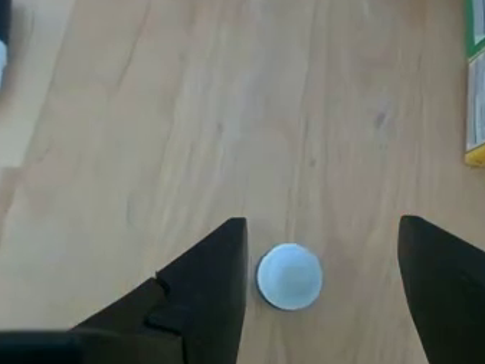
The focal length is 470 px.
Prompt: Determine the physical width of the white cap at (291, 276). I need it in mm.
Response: 18

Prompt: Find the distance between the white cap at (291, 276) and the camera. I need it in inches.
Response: 4.9

